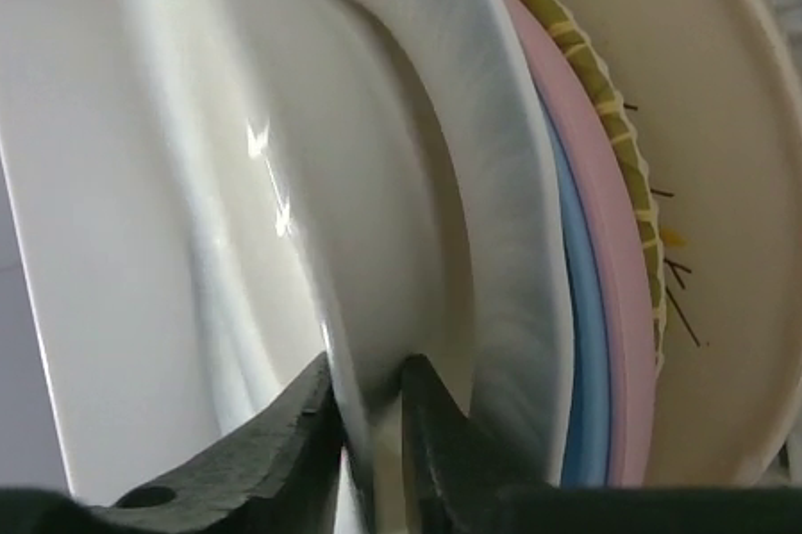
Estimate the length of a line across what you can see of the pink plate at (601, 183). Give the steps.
Physical size ~ 7.9 cm
Edges: (555, 45), (646, 459)
Size in the image = sqrt((646 - 555)**2 + (459 - 45)**2) = 424 px
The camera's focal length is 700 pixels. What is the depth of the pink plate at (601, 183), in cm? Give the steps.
Distance = focal length * physical size / size in the image = 700 * 7.9 / 424 = 13.0 cm
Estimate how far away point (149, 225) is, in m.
0.275
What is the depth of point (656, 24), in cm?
15.6
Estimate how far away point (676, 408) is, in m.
0.174
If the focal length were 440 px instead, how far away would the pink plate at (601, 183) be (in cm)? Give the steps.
Distance = focal length * physical size / size in the image = 440 * 7.9 / 424 = 8.2 cm
